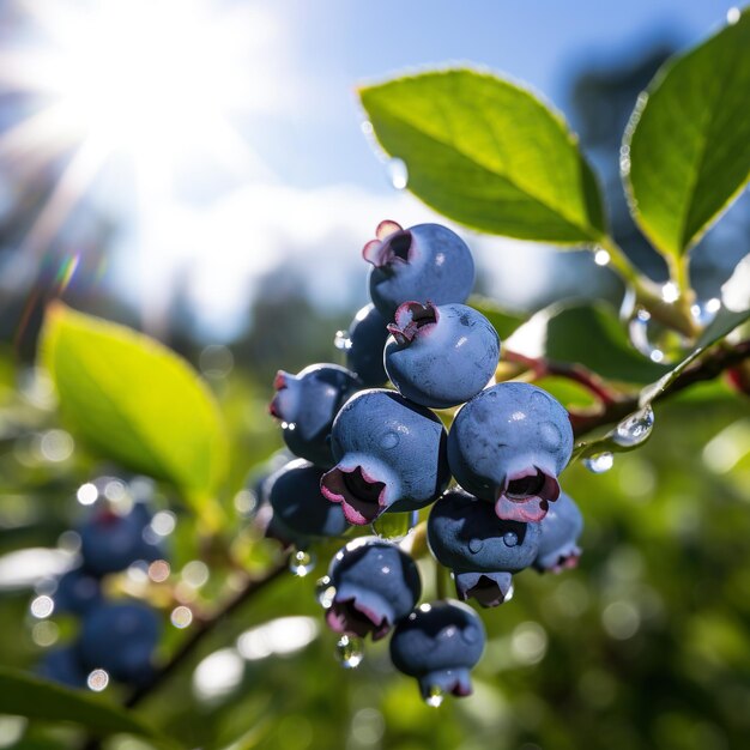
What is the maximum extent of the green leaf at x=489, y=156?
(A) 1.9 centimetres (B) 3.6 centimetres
B

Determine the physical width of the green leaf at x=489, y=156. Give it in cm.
1.9 centimetres

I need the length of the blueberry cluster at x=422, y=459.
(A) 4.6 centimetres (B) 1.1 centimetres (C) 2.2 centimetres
A

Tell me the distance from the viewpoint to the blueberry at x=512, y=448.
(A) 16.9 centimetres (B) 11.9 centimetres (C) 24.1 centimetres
B

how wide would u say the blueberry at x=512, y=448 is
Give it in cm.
1.3 centimetres

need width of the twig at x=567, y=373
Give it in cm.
0.2 centimetres

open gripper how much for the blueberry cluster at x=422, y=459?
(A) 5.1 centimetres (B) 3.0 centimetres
B

